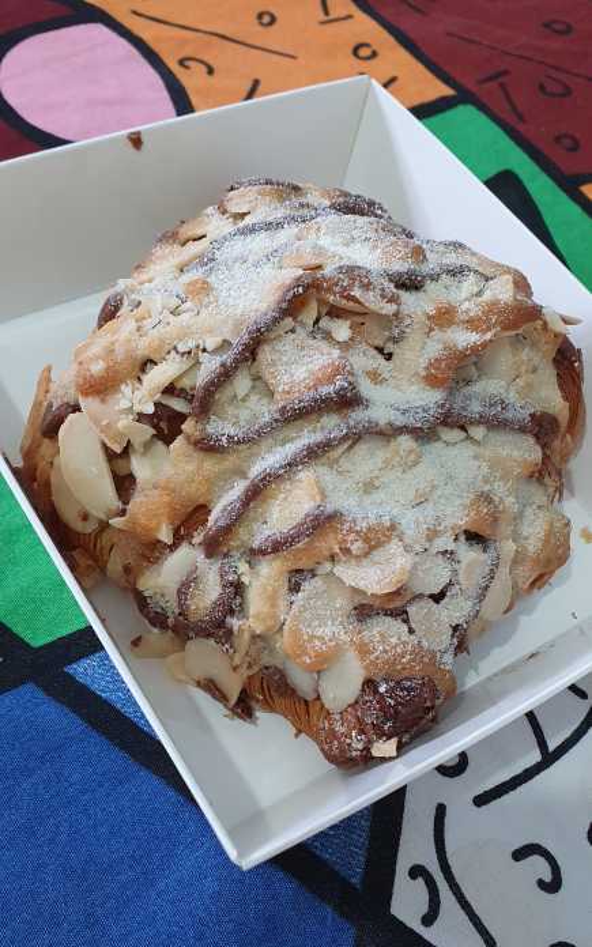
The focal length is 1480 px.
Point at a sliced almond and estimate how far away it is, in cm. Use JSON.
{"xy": [87, 467], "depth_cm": 32.5}
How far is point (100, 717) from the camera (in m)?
0.344
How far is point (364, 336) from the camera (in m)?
0.327
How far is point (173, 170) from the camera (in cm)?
41.2
